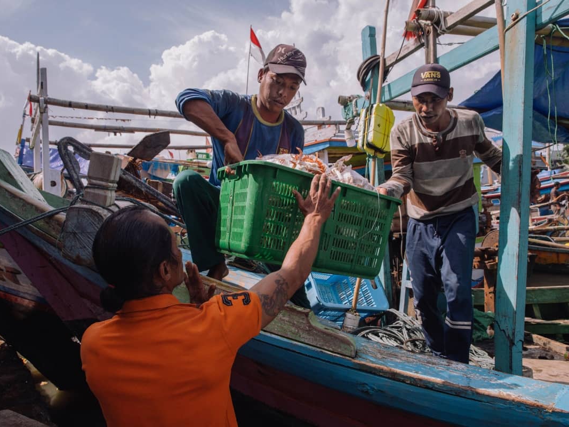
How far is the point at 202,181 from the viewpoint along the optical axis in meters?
2.45

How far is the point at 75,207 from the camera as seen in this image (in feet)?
7.02

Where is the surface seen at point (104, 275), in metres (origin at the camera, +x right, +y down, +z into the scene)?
(-0.62, 0.21, 1.32)

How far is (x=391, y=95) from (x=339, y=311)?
259 cm

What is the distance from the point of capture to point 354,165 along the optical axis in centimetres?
1059

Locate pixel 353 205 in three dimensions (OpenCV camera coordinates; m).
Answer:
(0.37, -0.04, 2.08)

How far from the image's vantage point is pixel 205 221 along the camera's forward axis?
2.49m

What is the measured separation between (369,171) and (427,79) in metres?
3.35

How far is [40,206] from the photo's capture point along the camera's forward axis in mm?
2549

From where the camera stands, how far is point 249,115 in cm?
270

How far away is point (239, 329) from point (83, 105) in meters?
8.92

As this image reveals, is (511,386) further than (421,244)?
No

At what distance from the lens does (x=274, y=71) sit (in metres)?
2.41

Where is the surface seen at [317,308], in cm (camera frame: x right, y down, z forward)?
(36, 104, 423)

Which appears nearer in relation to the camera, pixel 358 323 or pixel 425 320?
pixel 425 320

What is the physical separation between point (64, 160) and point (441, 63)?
3.51 meters

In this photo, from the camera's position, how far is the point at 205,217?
2.50 m

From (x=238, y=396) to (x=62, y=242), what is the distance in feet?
4.89

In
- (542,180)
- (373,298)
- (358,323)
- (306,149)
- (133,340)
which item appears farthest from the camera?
(542,180)

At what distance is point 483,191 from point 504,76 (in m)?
16.6

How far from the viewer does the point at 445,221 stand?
114 inches

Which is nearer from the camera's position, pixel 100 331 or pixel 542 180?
pixel 100 331

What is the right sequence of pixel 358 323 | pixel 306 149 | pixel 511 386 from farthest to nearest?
pixel 306 149, pixel 358 323, pixel 511 386
